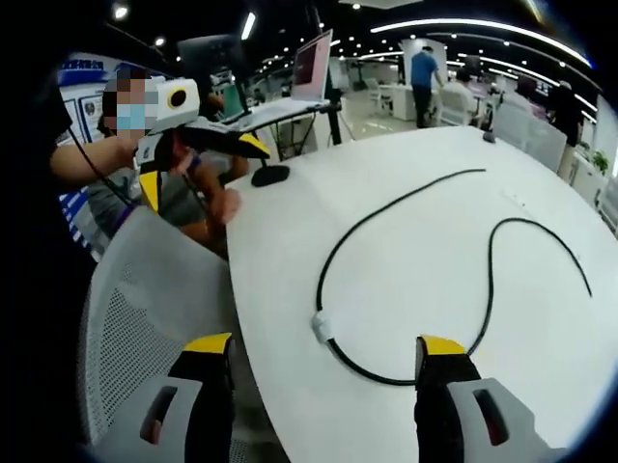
Of the gland at 321,329 and the point at 420,340, the camera is closer to the point at 420,340.
Comparing the point at 182,188 and the point at 463,229, the smaller distance from the camera belongs to the point at 463,229.
Checking the point at 253,262 against the point at 271,169, the farther from the camera turns out to be the point at 271,169.
The distance separating the point at 345,201 and the gland at 321,329 is roughly 24.8 centimetres.
Looking at the point at 404,318 and the point at 345,201, what sits nearer the lens is the point at 404,318.
A string stretched from the point at 420,340 to the point at 182,188 would measure 71.5 centimetres.
The distance from the point at 271,169 to the point at 253,262 is 28.8 centimetres.
